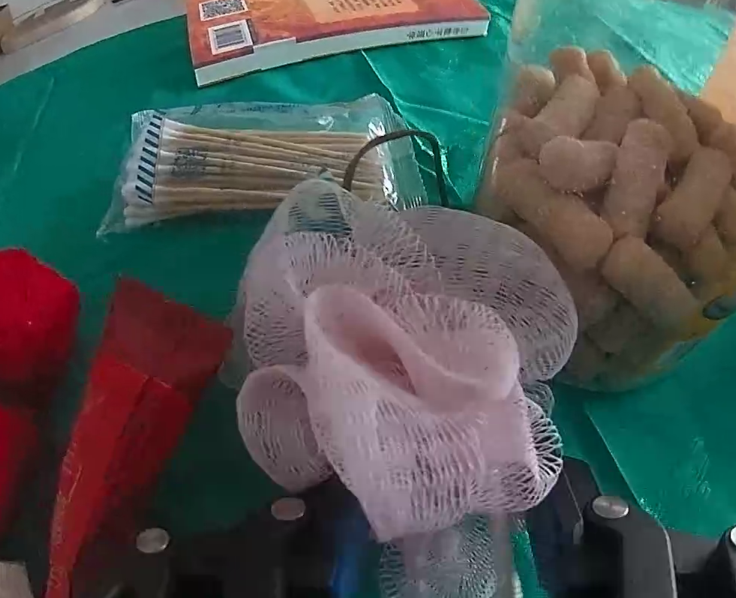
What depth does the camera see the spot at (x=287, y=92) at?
252 millimeters or so.
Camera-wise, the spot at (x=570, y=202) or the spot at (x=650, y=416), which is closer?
The nearer one is the spot at (x=570, y=202).
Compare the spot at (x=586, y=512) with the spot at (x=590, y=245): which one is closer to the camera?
It's the spot at (x=586, y=512).
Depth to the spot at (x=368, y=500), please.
I'd estimate 78 millimeters.
